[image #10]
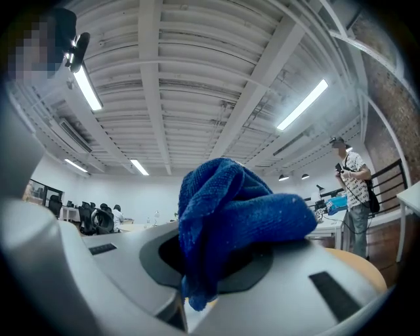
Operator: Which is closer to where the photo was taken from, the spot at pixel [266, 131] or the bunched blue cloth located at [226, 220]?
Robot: the bunched blue cloth located at [226, 220]
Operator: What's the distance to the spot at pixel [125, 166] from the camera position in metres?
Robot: about 3.04m
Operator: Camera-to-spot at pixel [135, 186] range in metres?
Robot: about 3.33m
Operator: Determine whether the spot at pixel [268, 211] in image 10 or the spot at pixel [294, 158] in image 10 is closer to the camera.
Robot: the spot at pixel [268, 211] in image 10
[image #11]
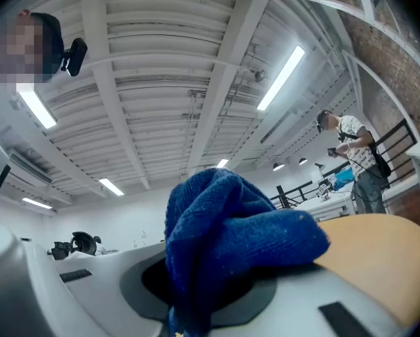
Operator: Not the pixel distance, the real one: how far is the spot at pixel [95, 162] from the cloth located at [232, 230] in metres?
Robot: about 3.49m
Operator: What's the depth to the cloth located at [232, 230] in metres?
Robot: about 0.07m
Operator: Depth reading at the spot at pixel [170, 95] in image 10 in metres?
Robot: about 1.42m
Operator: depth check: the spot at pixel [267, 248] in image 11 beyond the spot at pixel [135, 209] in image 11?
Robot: no
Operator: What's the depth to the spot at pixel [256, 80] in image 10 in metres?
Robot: about 1.01m
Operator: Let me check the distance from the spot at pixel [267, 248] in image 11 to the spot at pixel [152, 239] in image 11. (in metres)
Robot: about 4.05m
